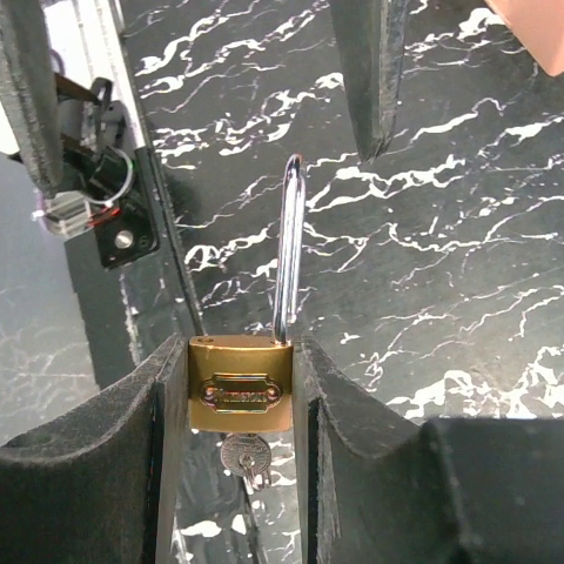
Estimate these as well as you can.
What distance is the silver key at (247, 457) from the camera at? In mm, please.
154 millimeters

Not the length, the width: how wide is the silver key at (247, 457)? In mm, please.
15 millimeters

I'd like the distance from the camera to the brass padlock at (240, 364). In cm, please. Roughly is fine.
14 centimeters

